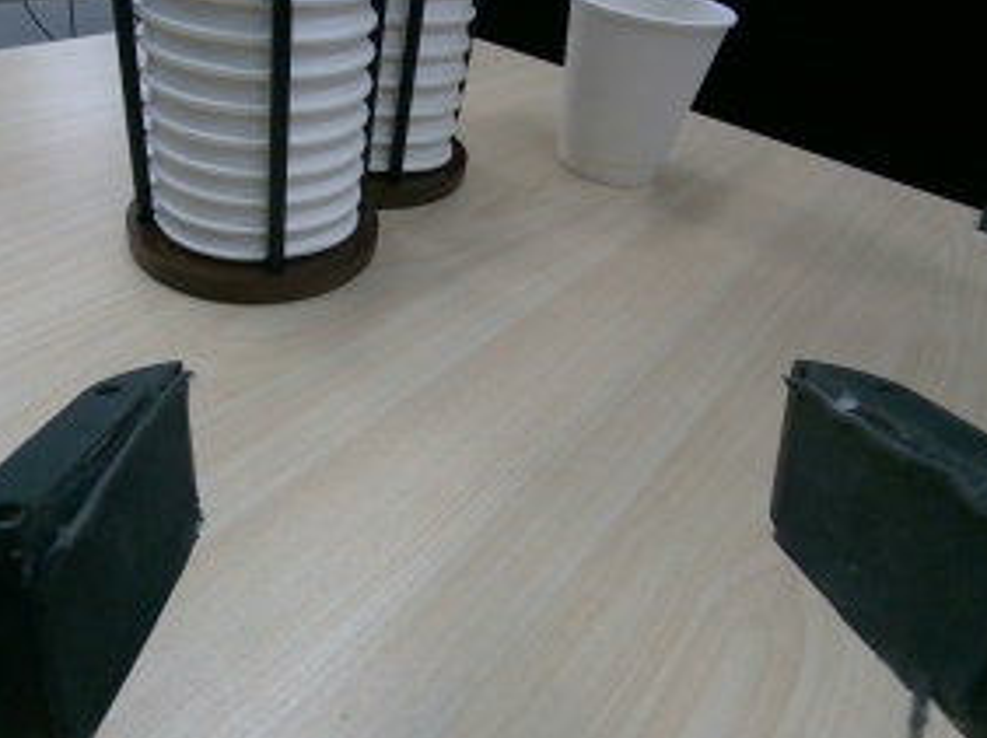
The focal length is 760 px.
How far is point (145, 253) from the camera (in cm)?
29.6
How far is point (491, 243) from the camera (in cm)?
36.1
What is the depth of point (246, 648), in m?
0.183
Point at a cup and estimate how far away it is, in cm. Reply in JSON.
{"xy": [645, 29], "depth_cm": 36.9}
